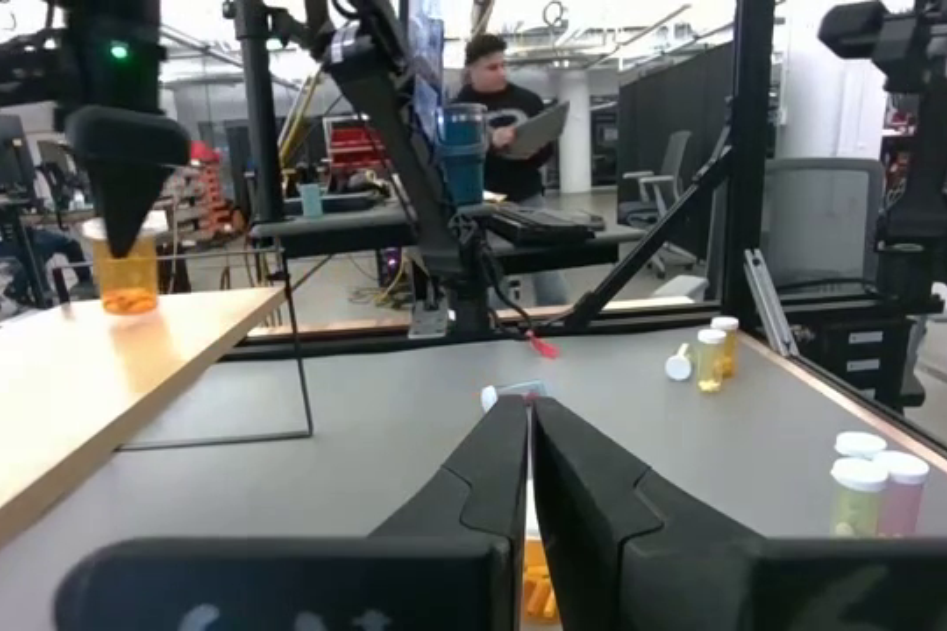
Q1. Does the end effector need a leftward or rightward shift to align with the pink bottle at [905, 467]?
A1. Right.

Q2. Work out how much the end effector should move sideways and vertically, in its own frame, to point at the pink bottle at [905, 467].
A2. Right 0.242 meters, then down 0.139 meters.

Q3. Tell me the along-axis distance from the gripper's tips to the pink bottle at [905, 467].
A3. ~0.187 meters.

